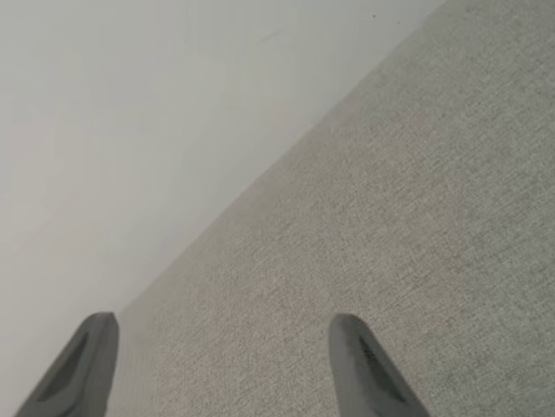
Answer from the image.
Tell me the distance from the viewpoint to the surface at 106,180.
around 0.606 m
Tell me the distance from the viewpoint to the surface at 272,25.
around 0.544 m
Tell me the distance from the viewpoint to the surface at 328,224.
around 0.287 m
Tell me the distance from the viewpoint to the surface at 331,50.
around 0.561 m
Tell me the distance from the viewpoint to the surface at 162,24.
around 0.532 m
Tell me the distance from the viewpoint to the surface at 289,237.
around 0.310 m
